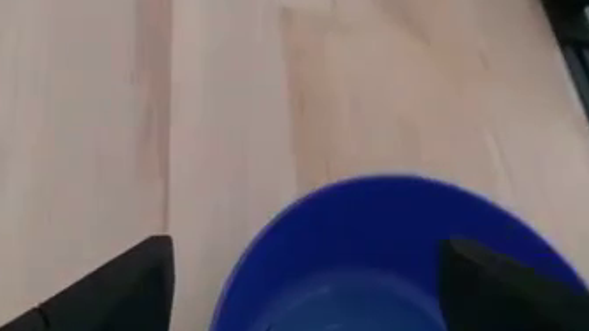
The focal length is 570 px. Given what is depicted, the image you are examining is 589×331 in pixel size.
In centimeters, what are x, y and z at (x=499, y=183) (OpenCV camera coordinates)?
(9.0, 0.8, 25.7)

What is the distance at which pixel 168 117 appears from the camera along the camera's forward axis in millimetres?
214

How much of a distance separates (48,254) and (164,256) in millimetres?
95

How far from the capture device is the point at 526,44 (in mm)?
312

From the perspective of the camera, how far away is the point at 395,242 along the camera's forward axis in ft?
0.64

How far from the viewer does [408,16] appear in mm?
290

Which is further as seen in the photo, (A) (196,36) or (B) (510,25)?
(B) (510,25)

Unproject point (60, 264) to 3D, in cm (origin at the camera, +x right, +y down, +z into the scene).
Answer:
(-7.4, 3.1, 17.5)

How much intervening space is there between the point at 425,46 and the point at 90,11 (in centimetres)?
15.7

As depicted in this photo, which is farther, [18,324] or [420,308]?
[420,308]

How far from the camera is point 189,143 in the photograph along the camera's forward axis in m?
0.21

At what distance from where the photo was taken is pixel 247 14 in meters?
0.25

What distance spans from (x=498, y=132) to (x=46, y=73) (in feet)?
0.65

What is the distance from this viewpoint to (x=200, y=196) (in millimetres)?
203

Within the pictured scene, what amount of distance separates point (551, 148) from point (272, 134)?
0.14m

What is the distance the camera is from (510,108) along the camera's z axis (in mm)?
284

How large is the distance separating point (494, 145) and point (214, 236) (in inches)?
5.62

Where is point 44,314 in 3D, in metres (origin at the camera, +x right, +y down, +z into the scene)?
(-0.032, 0.019, 0.071)

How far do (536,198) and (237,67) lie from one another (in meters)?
0.14

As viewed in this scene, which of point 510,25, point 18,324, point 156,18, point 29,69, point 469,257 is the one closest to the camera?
point 18,324

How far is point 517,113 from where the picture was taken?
0.28 meters

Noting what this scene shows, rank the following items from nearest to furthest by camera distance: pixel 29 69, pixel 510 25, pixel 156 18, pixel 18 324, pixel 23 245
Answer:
pixel 18 324
pixel 23 245
pixel 29 69
pixel 156 18
pixel 510 25

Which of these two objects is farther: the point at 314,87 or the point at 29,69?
the point at 314,87
